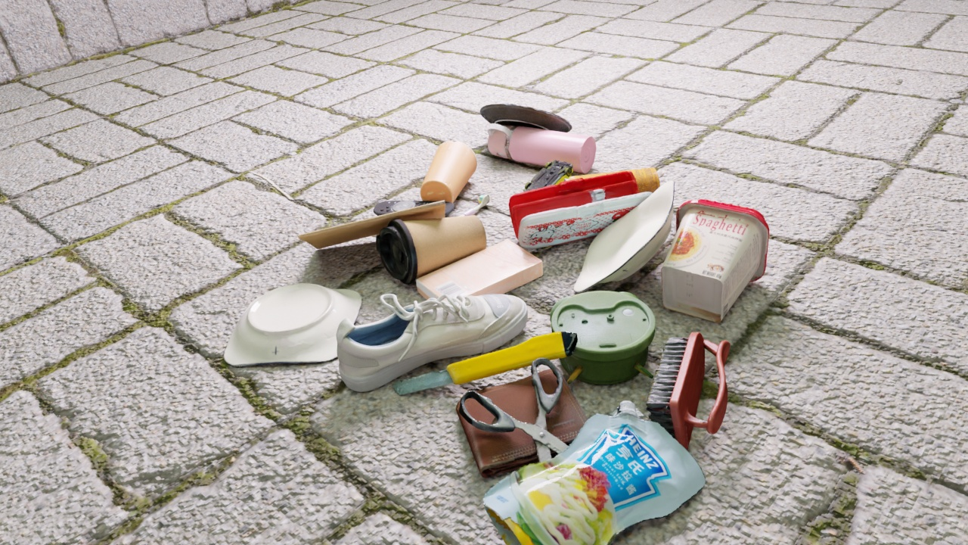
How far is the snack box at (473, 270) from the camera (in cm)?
95.6
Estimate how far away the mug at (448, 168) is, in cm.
119.1
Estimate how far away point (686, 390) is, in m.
0.686
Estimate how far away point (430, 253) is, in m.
0.943
